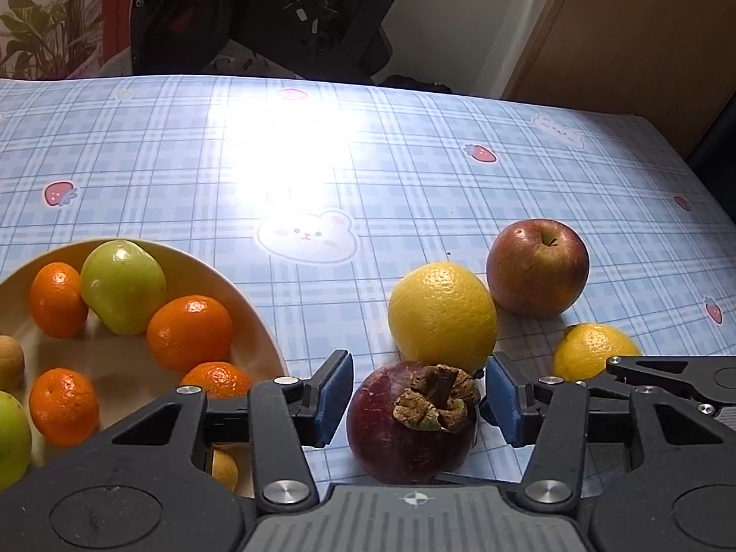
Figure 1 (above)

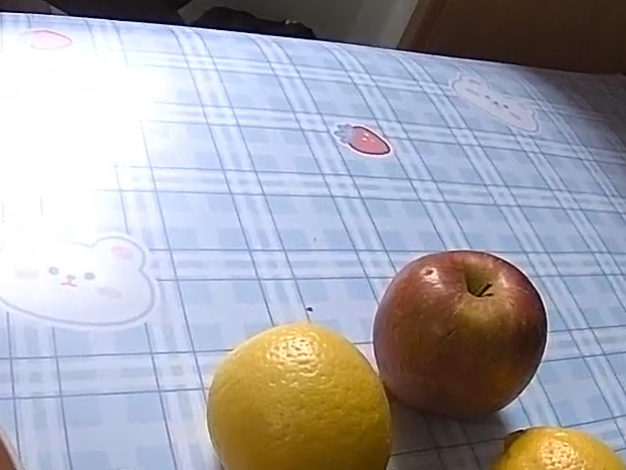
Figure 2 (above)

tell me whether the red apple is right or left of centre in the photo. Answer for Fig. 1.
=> right
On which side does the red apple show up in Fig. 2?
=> right
